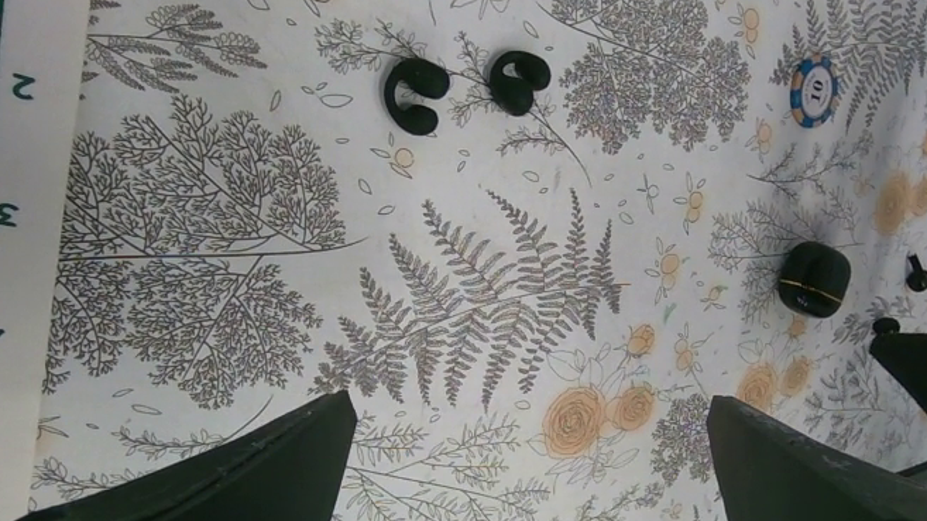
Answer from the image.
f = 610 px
In order to align with the poker chip, should the arm translate left or right? Tell me briefly. Right, I think.
How much does the wrist need to advance for the fingertips to be even with the poker chip, in m? Tell me briefly. Still 0.251 m.
